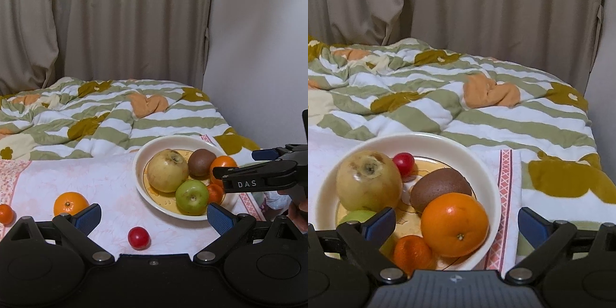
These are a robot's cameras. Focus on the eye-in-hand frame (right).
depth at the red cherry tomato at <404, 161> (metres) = 0.25
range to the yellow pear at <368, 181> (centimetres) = 19
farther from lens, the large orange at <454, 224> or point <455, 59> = point <455, 59>
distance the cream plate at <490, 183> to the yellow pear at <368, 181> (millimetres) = 125
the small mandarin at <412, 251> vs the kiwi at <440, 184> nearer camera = small mandarin
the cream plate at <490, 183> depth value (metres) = 0.23
